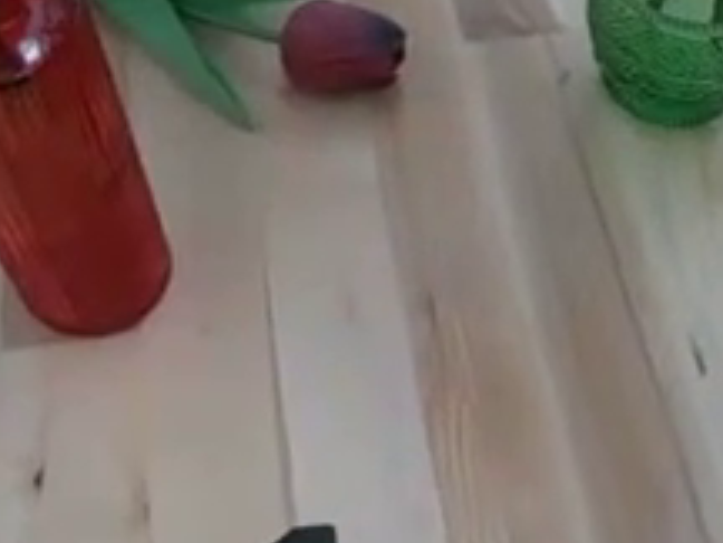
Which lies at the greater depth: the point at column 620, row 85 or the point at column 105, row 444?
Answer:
The point at column 620, row 85.
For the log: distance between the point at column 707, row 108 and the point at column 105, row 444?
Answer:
24.2 centimeters.
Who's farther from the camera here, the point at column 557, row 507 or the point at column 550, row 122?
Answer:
The point at column 550, row 122.
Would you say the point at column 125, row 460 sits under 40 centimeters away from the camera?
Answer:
Yes.
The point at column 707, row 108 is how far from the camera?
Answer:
39.5 centimeters.
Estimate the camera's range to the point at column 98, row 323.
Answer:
36.3 centimeters.
